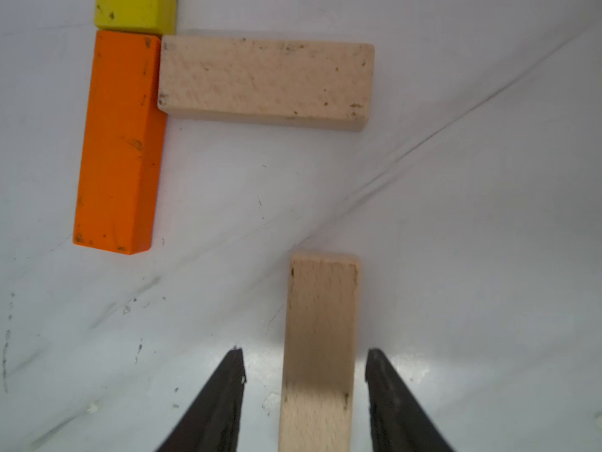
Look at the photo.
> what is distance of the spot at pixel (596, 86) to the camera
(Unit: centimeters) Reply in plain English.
Seen from the camera, the spot at pixel (596, 86) lies at a depth of 11 cm.
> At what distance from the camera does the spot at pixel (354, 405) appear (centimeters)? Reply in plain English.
The range from the camera to the spot at pixel (354, 405) is 13 cm.
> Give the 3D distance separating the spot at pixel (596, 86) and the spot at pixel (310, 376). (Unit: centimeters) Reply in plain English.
A string stretched from the spot at pixel (596, 86) to the spot at pixel (310, 376) would measure 16 cm.
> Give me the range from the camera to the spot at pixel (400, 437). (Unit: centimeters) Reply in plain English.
From the viewpoint of this photo, the spot at pixel (400, 437) is 7 cm away.
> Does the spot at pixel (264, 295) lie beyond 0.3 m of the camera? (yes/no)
No.
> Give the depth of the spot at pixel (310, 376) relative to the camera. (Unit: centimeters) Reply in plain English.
From the viewpoint of this photo, the spot at pixel (310, 376) is 12 cm away.
